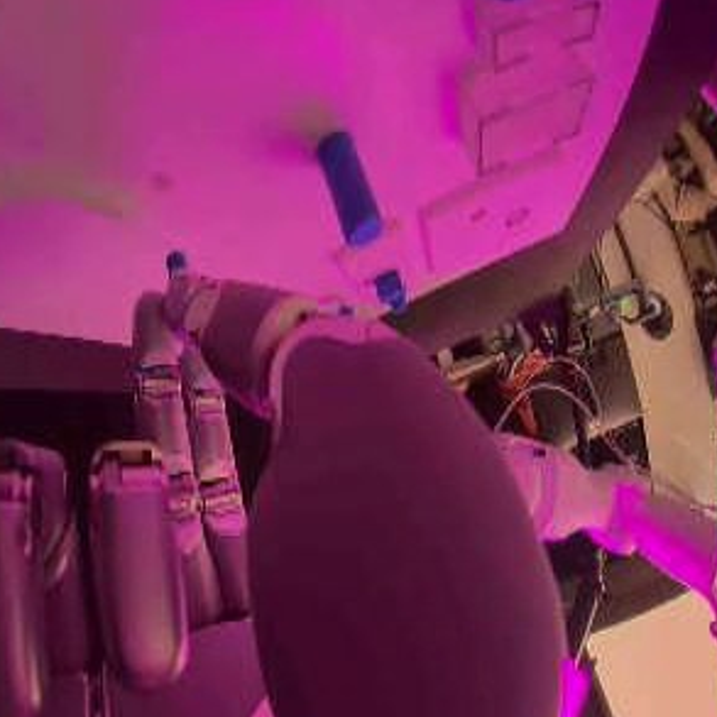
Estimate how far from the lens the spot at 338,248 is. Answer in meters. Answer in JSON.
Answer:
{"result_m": 0.229}
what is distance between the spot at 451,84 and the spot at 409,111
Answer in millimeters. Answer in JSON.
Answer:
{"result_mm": 23}
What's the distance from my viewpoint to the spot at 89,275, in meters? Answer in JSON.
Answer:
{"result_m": 0.134}
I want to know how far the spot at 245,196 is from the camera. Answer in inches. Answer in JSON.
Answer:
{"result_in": 5.9}
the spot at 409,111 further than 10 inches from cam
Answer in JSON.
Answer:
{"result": false}
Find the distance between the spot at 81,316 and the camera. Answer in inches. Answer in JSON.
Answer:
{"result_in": 6.2}
